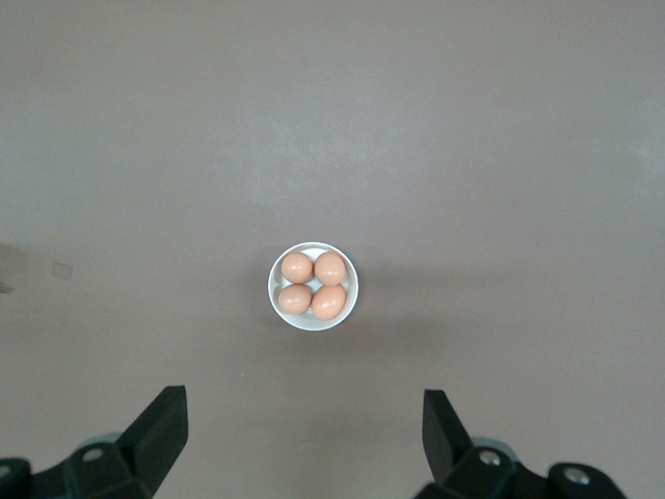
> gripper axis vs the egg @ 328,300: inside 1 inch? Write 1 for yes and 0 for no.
0
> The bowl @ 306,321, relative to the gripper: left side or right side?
left
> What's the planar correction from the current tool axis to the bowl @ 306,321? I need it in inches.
1.0 inches left, 3.1 inches down
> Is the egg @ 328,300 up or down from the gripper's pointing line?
down
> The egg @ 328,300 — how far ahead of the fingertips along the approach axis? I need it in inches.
14.3 inches
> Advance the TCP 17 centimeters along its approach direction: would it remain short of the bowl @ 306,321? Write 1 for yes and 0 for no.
1
